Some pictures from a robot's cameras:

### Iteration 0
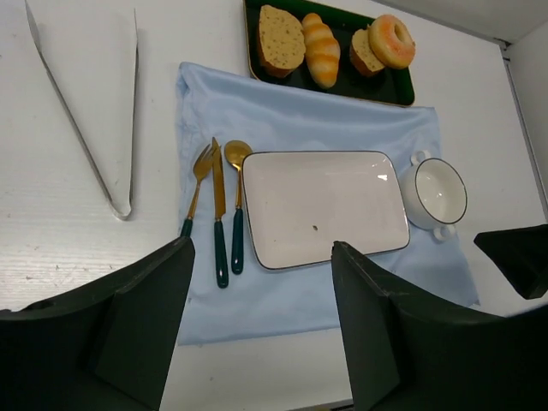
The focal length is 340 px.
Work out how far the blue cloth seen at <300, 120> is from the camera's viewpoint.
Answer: Roughly 50.5 centimetres from the viewpoint.

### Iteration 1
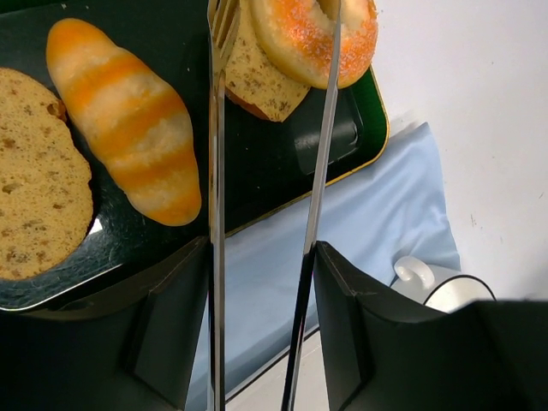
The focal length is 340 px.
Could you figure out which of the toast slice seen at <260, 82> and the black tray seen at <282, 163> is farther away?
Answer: It would be the black tray.
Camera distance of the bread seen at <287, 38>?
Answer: Estimated at 20.3 centimetres.
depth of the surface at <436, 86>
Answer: About 32.3 centimetres from the camera.
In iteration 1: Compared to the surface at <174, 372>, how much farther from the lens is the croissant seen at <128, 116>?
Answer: Around 8.6 centimetres deeper.
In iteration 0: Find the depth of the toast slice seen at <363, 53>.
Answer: Roughly 56.6 centimetres from the viewpoint.

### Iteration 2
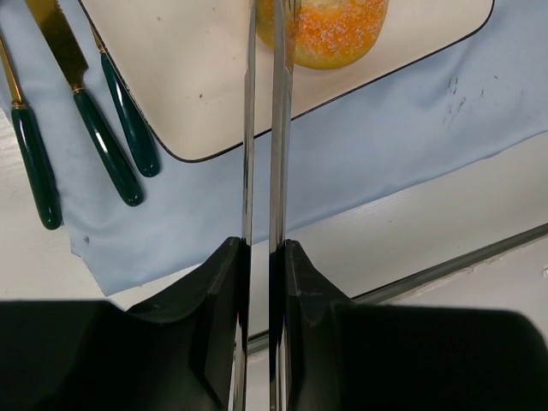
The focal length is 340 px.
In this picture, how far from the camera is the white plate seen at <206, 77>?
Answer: 22.1 centimetres, roughly.

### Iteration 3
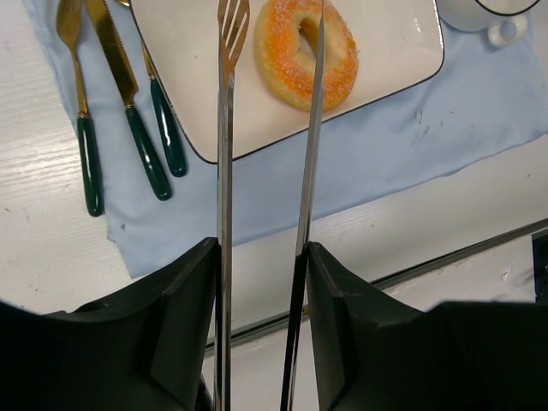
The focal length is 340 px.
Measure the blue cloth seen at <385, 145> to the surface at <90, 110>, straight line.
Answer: Roughly 26.9 centimetres in a straight line.
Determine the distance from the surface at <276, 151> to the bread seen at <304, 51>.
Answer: Best guess: 8.8 centimetres.
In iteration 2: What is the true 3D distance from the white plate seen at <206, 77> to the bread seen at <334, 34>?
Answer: Straight line: 8.6 centimetres.
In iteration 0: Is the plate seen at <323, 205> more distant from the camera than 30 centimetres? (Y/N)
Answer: Y
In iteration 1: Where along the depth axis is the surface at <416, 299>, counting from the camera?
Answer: The surface at <416, 299> sits about 27.0 centimetres away.
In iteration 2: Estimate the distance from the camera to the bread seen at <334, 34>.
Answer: 19.1 centimetres or so.
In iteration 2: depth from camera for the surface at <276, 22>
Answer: I'd estimate 18.7 centimetres.
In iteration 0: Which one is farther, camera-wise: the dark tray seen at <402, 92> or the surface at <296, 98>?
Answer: The dark tray seen at <402, 92>, by depth.
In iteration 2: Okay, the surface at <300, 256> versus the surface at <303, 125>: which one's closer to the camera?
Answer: The closer one is the surface at <300, 256>.
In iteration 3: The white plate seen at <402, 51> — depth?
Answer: 30.7 centimetres or so.
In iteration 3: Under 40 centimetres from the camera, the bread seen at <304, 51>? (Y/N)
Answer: Y
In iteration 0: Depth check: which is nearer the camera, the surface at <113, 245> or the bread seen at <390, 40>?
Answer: the surface at <113, 245>
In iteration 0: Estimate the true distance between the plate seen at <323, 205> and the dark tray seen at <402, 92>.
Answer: Straight line: 29.6 centimetres.
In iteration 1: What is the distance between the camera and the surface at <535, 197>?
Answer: It's 39.6 centimetres away.
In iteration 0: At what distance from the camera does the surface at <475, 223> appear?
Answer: Maybe 60.7 centimetres.
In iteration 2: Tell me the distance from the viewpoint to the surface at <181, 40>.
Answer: Looks like 21.2 centimetres.
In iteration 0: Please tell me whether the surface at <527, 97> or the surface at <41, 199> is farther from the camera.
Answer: The surface at <527, 97> sits farther back.
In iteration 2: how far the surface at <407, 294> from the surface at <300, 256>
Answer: ~23.9 centimetres
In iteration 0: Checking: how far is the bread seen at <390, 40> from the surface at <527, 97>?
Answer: Roughly 50.4 centimetres in a straight line.
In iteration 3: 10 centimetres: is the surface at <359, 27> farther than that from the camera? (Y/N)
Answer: Y
